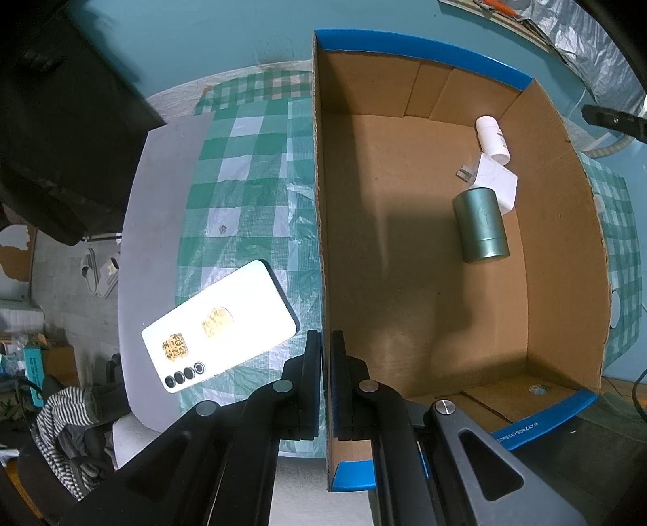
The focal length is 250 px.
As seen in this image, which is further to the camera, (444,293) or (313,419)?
(444,293)

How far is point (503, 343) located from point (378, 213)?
184mm

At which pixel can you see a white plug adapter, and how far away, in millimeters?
[497,182], 186 millimeters

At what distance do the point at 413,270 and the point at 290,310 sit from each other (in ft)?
0.367

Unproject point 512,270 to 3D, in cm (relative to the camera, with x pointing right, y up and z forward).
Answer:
(19.9, 0.3, 20.3)

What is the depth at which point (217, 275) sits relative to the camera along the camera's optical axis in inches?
8.48

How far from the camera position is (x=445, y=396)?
18.5 cm

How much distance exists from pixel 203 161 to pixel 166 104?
85.3 centimetres

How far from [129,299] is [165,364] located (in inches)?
3.42

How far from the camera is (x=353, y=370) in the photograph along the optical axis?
9.1 centimetres

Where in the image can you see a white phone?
[220,326]

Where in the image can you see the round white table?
(162, 194)

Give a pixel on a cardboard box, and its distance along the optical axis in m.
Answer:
[404, 283], 0.207 m

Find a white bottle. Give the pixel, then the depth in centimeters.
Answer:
(493,140), 19.2 centimeters

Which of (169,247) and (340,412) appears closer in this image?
(340,412)

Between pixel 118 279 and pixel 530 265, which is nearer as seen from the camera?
pixel 530 265

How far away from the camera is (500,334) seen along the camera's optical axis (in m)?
0.196

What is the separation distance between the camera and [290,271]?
0.699 feet

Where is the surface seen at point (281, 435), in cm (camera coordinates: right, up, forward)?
(-1.3, -5.2, 6.6)

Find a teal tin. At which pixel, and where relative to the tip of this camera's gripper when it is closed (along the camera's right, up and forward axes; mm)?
(481, 227), offset (135, 73, 44)

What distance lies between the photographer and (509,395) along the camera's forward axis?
0.496 feet

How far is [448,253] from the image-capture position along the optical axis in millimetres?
208

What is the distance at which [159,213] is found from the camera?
22.7 cm
